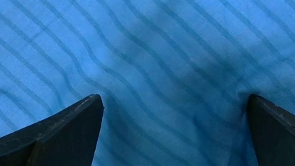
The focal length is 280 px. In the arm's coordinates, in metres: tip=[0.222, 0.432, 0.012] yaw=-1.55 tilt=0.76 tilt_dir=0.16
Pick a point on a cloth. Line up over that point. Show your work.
Cloth: pixel (55, 34)
Going straight down, the gripper lands at: (173, 101)
Gap right in the picture ≈ -0.063 m
Gap up in the picture ≈ 0.036 m
Picture right, in the arm's axes = (cos(yaw), sin(yaw)) = (cos(-1.55), sin(-1.55)) = (0.021, -1.000)
Picture up, in the arm's axes = (-sin(yaw), cos(yaw)) = (1.000, 0.021)
Move = gap right × picture right + gap up × picture up = -0.063 × (0.021, -1.000) + 0.036 × (1.000, 0.021) = (0.035, 0.064) m
New position = tip + move = (0.222, 0.432) + (0.035, 0.064) = (0.257, 0.496) m
Length of the move = √(0.035² + 0.064²) = 0.073 m
Lined up before moving (within 0.02 m)? 0.073 ≥ 0.02, so no
